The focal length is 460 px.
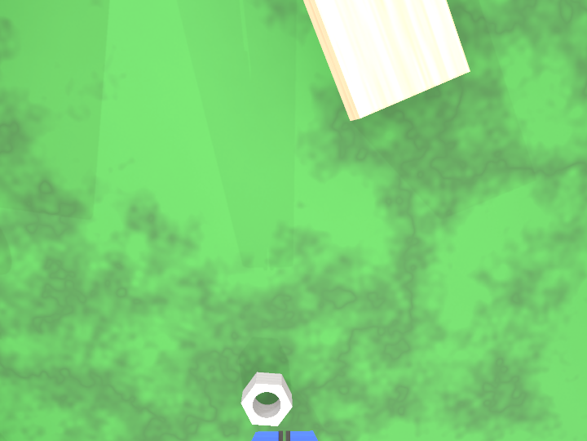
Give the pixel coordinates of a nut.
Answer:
[263, 410]

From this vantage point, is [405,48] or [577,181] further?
[577,181]

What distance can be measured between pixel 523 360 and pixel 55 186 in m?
0.182

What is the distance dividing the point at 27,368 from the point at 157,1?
0.138m

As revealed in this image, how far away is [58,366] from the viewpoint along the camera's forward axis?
0.559 ft

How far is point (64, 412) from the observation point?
0.174 metres

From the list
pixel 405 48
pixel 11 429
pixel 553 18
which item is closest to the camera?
pixel 405 48

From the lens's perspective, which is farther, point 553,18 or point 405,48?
point 553,18

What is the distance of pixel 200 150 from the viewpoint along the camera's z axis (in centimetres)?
15.8

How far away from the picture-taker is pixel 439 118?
158 millimetres

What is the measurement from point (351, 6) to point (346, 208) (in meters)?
0.065

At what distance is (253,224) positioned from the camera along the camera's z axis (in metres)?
0.163

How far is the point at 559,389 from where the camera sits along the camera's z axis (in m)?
0.177

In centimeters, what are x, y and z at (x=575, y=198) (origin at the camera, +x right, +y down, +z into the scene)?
(10.0, -0.8, 16.4)

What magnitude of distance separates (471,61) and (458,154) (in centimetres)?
3.1

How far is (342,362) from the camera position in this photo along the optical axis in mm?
173

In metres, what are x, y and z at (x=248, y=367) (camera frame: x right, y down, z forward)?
(-0.017, 0.055, 0.172)

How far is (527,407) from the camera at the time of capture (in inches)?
7.02
